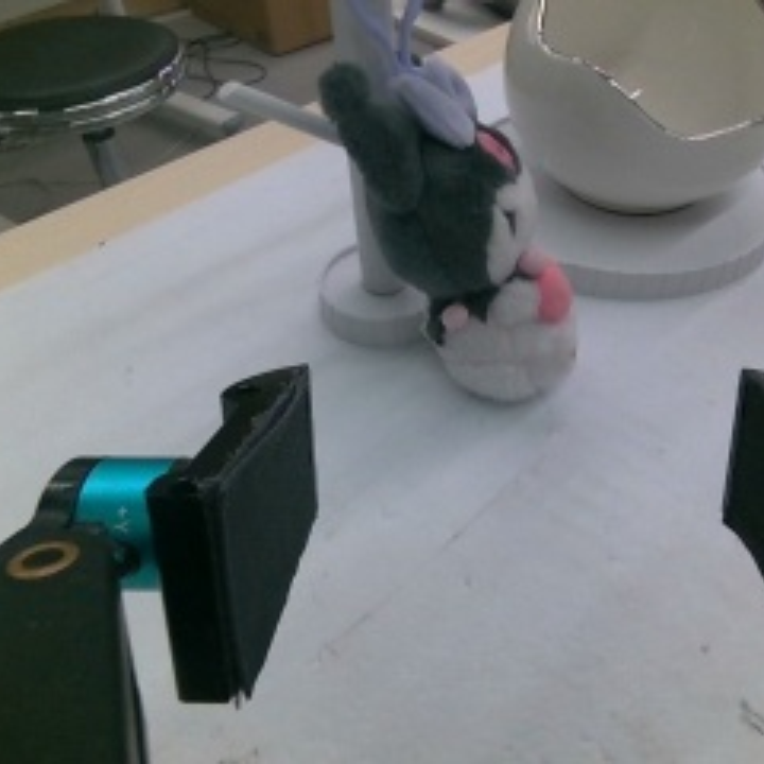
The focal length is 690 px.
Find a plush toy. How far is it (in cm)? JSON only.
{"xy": [453, 208], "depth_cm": 21.4}
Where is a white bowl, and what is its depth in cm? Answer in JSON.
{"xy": [654, 84], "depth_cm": 35.7}
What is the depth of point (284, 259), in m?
0.33
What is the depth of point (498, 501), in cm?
24.0
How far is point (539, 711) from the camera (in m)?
0.19
